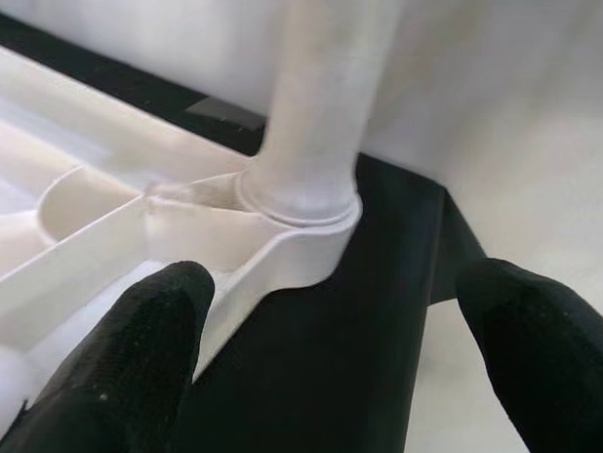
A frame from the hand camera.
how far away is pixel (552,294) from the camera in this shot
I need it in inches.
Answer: 2.8 in
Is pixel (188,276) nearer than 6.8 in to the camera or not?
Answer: yes
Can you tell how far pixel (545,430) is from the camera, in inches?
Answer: 2.7 in
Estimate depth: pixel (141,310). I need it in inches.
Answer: 2.8 in
